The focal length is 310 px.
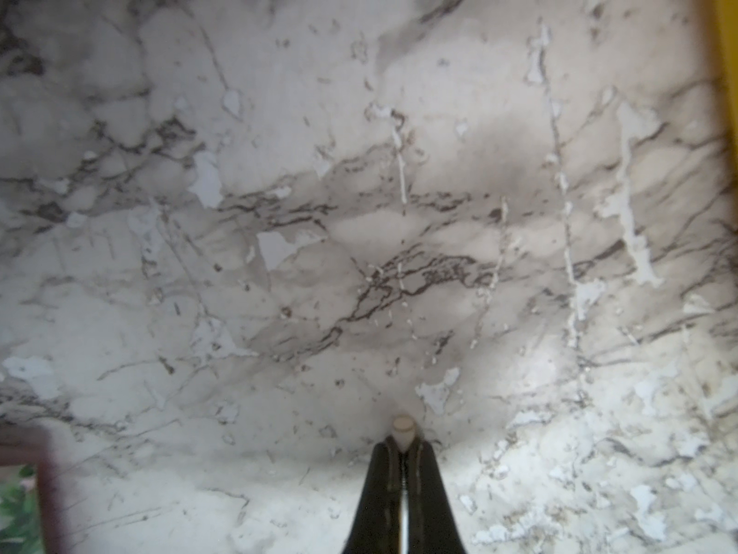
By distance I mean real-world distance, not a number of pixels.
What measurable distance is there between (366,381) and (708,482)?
4.37 inches

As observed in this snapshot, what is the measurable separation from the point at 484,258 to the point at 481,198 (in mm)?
14

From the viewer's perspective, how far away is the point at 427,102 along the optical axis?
0.073 metres

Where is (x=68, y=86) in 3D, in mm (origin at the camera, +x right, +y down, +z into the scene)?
(-71, -43, 83)

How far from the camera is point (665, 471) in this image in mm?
86

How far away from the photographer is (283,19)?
7.3 centimetres

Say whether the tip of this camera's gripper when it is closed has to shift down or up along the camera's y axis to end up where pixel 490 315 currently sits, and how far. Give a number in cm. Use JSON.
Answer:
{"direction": "up", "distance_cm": 4.2}

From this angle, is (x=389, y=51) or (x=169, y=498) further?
(x=169, y=498)

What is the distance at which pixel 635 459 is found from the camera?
0.087 metres

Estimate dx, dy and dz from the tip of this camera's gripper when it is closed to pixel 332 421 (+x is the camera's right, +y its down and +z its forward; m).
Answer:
(-0.020, -0.011, 0.001)

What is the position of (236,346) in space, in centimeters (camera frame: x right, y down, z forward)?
(-3.7, 1.9, 9.3)

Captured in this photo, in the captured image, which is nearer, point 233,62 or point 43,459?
point 233,62

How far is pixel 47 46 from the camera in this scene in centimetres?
8.1

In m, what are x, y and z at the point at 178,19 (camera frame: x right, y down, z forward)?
(-0.043, -0.055, 0.076)

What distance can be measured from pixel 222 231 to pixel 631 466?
13.6 centimetres

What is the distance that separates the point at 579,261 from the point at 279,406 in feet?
0.306

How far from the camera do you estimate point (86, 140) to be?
85 mm

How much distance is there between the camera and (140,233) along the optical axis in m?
0.089

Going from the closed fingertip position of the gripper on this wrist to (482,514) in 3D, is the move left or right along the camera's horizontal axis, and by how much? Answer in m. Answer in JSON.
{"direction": "right", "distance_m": 0.028}

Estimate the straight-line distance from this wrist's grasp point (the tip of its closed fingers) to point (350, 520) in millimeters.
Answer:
29

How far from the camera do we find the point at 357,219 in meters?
0.081

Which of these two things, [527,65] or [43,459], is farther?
[43,459]

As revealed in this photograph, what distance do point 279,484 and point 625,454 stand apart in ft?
0.356

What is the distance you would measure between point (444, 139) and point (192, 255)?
0.236ft

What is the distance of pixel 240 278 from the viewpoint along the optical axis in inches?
3.48
